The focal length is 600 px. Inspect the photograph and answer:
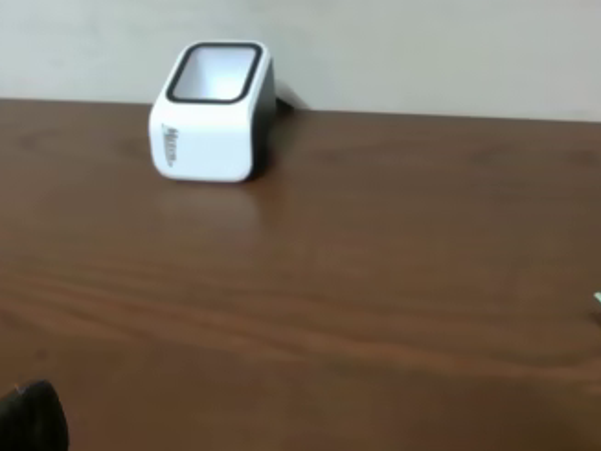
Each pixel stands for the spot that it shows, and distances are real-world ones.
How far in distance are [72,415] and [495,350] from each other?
22.5 cm

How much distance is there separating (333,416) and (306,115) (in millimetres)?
384

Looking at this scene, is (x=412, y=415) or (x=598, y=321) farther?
(x=598, y=321)

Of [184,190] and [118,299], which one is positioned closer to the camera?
[118,299]

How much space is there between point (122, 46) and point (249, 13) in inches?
5.94

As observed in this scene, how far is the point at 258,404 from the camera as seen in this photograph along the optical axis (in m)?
0.31

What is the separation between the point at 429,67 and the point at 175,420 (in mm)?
409

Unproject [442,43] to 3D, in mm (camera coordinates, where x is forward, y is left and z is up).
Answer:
(553, -136, 173)

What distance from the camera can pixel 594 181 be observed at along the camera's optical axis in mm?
470

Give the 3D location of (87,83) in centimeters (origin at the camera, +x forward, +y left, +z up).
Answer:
(68.0, 23.6, 15.9)

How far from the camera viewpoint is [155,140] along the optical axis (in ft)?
1.65

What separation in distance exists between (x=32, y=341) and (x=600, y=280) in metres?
0.35

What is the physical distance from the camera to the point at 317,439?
29.0cm

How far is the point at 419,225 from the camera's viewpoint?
17.21 inches

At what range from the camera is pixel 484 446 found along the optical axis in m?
0.28

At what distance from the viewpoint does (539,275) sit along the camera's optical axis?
37.8 cm

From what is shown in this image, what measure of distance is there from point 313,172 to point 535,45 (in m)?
0.24

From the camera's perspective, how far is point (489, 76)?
0.56 m

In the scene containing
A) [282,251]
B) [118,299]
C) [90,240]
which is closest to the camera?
[118,299]

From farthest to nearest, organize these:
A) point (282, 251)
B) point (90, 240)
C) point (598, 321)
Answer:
point (90, 240)
point (282, 251)
point (598, 321)

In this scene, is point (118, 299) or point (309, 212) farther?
point (309, 212)

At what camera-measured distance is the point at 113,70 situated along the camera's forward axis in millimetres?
662

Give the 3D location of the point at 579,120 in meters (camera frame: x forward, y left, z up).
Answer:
(0.561, -0.275, 0.103)
